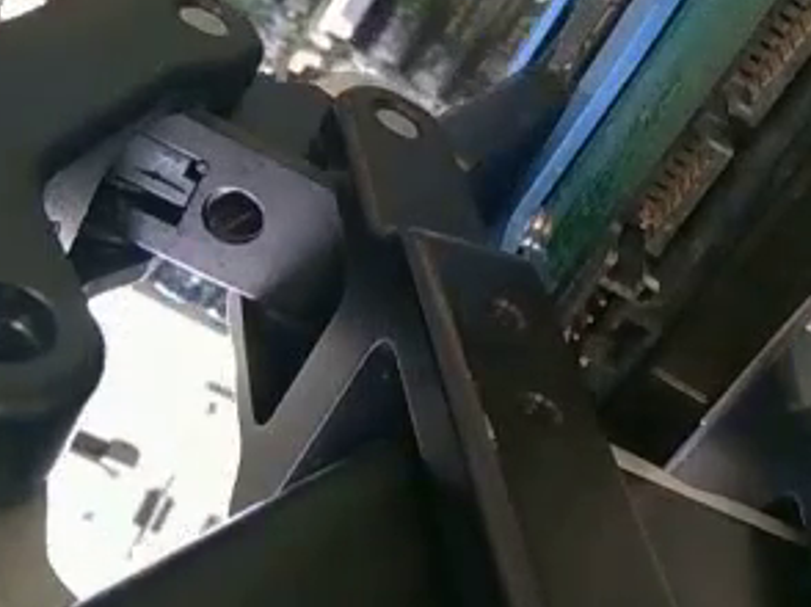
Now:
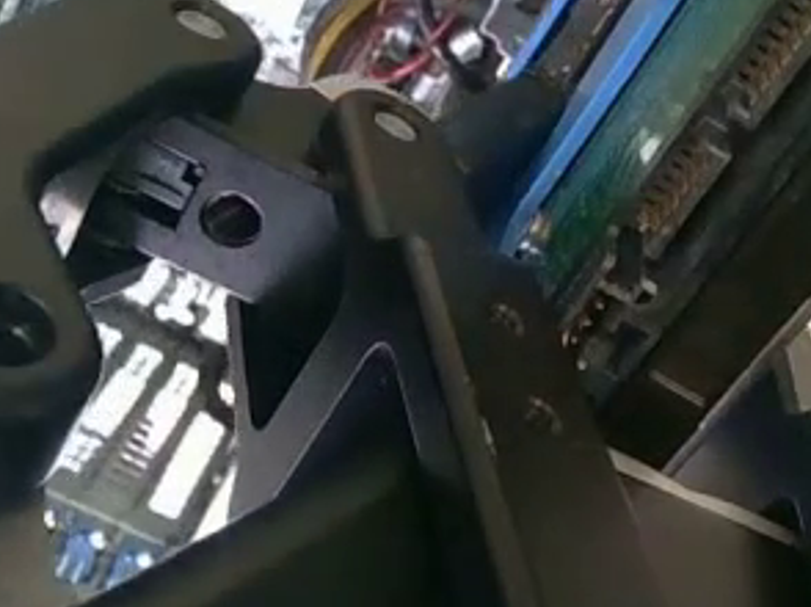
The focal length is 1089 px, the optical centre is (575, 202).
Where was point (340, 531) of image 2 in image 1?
on the gripper
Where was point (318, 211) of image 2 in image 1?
moved
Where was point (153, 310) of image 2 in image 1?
hidden
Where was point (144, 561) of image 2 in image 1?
hidden
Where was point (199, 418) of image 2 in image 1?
hidden
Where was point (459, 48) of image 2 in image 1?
out of view
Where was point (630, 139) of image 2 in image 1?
moved
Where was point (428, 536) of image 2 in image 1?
on the gripper
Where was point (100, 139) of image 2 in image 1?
on the gripper
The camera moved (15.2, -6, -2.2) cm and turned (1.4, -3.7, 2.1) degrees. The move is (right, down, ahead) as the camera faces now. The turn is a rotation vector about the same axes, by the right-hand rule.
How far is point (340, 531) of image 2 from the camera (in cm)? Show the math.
Match in image 1: it moves with the camera, so can't triangulate
Depth by eye ≈ 7.0 cm
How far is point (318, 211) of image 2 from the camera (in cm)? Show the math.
Match in image 1: it moved, so can't triangulate
Depth by eye ≈ 9.9 cm
